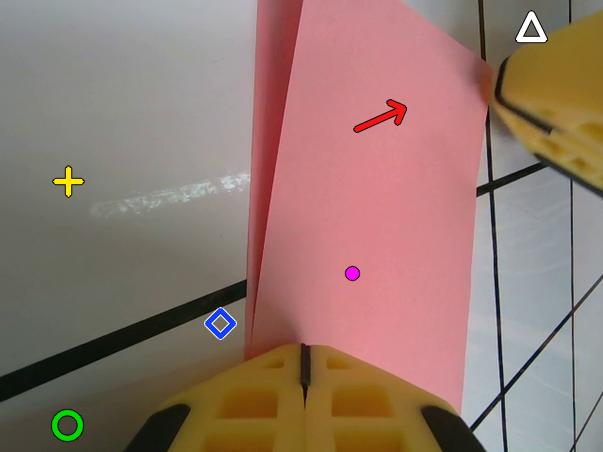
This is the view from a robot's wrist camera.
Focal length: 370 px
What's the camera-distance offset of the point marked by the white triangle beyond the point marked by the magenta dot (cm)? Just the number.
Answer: 6.3
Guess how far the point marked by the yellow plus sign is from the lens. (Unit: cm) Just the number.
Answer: 6.3
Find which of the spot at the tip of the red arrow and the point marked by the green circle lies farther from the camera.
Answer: spot at the tip of the red arrow
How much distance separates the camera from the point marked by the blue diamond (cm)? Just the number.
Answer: 8.2
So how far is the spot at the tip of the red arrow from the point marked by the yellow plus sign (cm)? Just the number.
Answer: 9.3
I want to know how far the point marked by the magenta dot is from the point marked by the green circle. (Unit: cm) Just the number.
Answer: 7.3
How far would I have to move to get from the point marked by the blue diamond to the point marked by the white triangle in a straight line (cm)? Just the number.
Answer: 19.0
